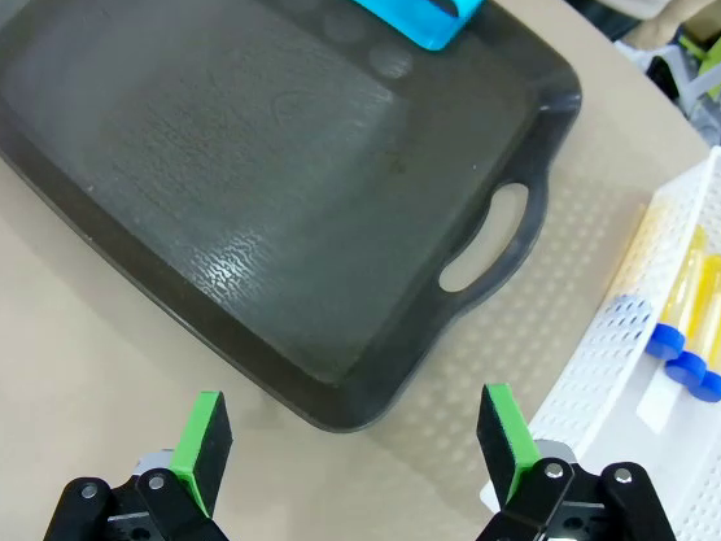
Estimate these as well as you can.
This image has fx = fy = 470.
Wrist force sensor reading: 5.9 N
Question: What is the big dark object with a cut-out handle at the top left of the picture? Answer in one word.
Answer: Tray

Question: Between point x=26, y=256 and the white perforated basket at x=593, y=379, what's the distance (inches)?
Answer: Roughly 13.4 inches.

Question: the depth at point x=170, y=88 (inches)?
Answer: Roughly 10.2 inches.

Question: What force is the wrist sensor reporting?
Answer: The wrist sensor is reporting a force of 5.9 N.

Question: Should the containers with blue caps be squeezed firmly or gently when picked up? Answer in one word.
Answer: Gently

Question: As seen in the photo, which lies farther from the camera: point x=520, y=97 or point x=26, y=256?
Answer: Point x=520, y=97.

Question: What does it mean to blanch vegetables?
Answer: Boil briefly, then chill in ice water

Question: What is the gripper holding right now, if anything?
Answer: Nothing, it's empty

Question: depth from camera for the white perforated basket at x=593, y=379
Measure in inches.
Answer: Roughly 9.5 inches.

